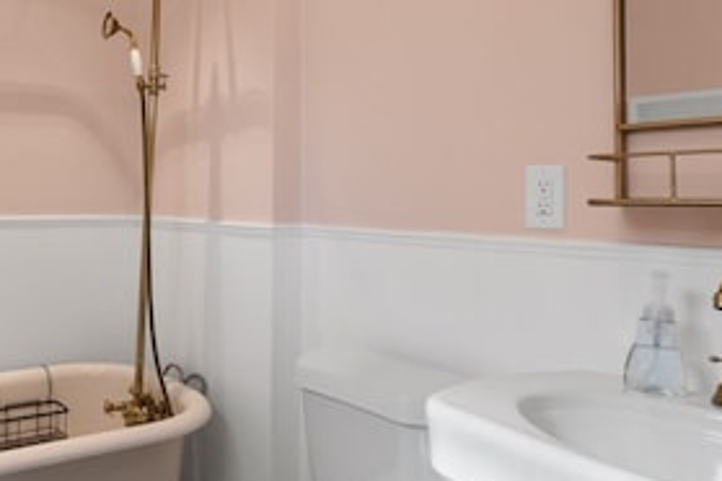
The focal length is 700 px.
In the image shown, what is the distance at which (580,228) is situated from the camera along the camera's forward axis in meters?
1.48

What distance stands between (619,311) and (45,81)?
1852 mm

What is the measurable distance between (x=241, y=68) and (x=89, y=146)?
0.72 metres

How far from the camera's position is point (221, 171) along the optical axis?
212cm

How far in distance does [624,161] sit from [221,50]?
122 centimetres

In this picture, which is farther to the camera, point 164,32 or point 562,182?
point 164,32

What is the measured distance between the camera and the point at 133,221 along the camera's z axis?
2461mm

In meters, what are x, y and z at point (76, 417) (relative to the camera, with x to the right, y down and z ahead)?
(-0.94, 0.59, 2.20)

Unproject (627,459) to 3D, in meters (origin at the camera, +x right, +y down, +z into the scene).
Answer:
(0.39, 0.33, 1.26)

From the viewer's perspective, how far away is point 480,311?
1.62 m

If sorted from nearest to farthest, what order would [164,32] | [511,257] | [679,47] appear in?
[679,47]
[511,257]
[164,32]

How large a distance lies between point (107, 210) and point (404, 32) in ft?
4.24

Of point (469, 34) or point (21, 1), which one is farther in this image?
point (21, 1)

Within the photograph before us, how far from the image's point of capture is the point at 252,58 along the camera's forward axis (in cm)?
199

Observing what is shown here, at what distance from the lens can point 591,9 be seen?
4.75 feet

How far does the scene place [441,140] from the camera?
66.4 inches

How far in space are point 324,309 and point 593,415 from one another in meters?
0.82

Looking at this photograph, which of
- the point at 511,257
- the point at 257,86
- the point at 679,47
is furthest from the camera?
the point at 257,86

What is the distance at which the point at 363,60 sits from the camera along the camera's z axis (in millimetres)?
1837

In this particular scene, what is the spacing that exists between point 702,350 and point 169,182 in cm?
161

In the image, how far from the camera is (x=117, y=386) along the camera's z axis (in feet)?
7.26

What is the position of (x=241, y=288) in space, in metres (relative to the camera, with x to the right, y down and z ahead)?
(-0.36, 0.14, 2.04)

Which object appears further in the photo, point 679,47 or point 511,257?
point 511,257
